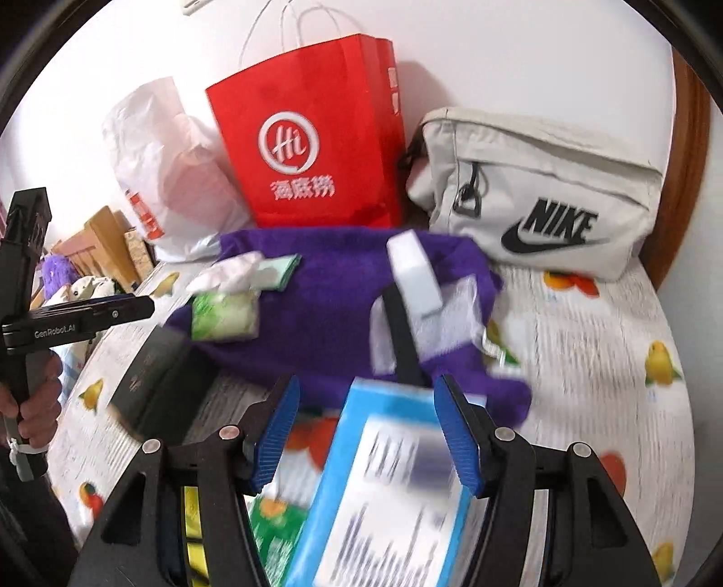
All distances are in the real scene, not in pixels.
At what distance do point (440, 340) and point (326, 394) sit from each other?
0.101 metres

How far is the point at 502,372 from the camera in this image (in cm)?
22.1

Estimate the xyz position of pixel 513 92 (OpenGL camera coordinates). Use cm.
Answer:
(20.8, 28.6, -27.1)

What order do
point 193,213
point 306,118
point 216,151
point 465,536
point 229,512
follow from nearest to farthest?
1. point 229,512
2. point 465,536
3. point 306,118
4. point 193,213
5. point 216,151

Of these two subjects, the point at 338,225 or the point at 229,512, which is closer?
the point at 229,512

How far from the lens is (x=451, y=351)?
0.673ft

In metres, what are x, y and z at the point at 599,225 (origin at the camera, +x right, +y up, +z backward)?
(0.267, 0.082, -0.223)

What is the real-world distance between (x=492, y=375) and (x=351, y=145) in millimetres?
273

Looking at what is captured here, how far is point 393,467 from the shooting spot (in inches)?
5.24

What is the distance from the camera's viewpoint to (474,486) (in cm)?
6.0

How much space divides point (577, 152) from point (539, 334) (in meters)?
0.210

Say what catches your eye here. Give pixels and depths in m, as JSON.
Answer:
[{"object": "beige Nike pouch", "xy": [543, 194], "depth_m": 0.238}, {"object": "blue box", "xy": [384, 488], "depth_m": 0.125}]

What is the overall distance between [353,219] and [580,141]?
310 mm

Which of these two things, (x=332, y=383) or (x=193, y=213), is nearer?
(x=332, y=383)

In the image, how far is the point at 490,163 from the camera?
0.252m

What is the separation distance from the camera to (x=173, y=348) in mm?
221

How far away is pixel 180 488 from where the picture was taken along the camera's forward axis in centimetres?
5.7

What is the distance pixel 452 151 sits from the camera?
0.896 feet
